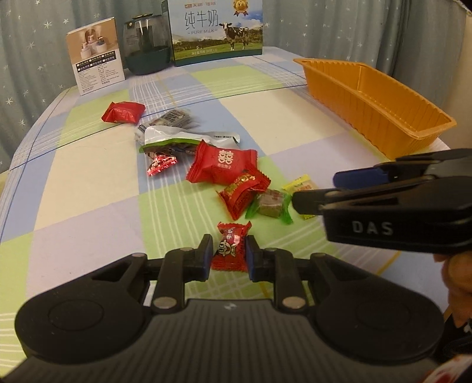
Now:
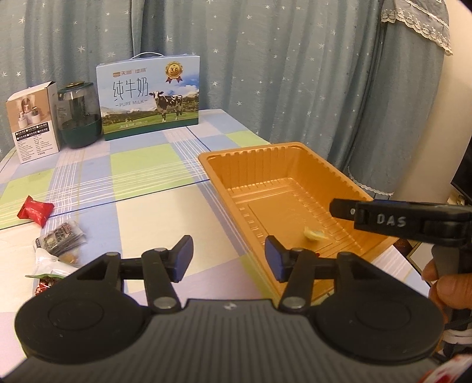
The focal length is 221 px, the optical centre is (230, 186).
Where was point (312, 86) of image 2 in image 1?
[350, 33]
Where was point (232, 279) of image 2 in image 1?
[349, 144]
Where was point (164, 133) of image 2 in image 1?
[235, 59]
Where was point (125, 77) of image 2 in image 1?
[196, 9]
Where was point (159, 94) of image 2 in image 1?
[228, 25]
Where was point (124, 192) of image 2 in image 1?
[223, 92]
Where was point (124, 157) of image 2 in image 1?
[206, 73]
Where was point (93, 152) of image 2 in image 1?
[169, 73]
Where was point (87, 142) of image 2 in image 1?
[157, 68]
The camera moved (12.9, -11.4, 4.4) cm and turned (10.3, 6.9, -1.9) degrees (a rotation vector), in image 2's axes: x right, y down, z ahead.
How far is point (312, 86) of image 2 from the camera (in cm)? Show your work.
Same point in image 1: (350, 33)
Lens distortion: too large to triangulate
Depth ≈ 99.3 cm
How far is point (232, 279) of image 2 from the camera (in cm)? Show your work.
Same point in image 1: (349, 144)
Lens distortion: too large to triangulate
Depth ≈ 24.8 cm
